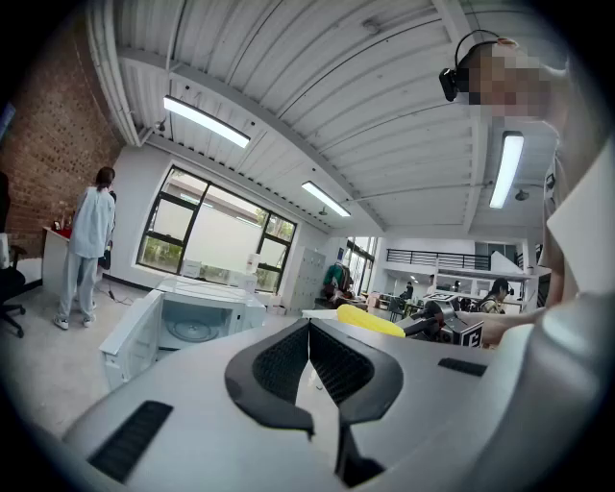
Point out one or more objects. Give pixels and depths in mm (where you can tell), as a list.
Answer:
- microwave (198,322): 613 mm
- corn (371,321)

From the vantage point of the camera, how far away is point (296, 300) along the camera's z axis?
12.578 ft

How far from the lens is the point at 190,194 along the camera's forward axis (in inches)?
102.88

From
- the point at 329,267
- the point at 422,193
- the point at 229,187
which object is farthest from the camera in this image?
the point at 329,267

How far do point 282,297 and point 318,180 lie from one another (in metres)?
3.131

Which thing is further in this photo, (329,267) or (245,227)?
(329,267)

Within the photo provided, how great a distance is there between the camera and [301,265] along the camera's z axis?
3843 millimetres

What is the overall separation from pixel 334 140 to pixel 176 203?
3305mm

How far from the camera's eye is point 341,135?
5.020 feet

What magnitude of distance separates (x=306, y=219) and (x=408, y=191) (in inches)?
110.98

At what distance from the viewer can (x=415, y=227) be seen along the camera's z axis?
3109 mm

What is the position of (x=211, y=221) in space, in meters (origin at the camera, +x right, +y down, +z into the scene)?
(-2.200, -0.632, 2.996)

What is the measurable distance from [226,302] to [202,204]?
3281 mm

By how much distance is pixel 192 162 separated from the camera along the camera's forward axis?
2.336 meters

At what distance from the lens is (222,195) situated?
310.6cm

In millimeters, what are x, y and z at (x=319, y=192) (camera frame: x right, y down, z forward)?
(206, -925, 2302)

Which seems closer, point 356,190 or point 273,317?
point 356,190

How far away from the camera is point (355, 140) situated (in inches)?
61.25
